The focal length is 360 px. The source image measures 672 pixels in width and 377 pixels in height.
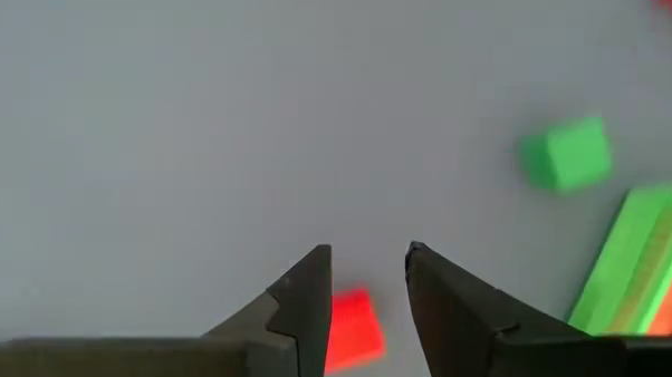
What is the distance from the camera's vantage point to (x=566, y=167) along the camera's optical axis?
205mm

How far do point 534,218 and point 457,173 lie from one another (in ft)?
0.20

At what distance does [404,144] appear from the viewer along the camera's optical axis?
0.752 ft

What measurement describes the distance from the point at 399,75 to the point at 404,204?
0.08 meters

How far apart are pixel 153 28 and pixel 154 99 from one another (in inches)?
1.64

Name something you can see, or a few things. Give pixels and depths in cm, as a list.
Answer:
- pink-red block [351,326]: 21.6 cm
- green cube [566,154]: 20.4 cm

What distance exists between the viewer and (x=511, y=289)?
24.4cm

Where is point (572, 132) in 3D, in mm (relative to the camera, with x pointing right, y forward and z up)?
(134, 203, 32)

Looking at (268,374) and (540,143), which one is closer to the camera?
(268,374)

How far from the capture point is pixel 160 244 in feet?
0.76

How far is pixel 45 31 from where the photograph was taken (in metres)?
0.21

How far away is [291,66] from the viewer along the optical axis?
221 millimetres

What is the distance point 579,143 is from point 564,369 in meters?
0.20

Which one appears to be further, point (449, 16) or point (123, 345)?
point (449, 16)

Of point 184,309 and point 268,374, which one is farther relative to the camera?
point 184,309

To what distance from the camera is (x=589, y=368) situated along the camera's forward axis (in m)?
0.04

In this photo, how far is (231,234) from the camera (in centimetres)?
23.2

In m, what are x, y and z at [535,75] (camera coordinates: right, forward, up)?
(0.125, 0.227, 0.071)
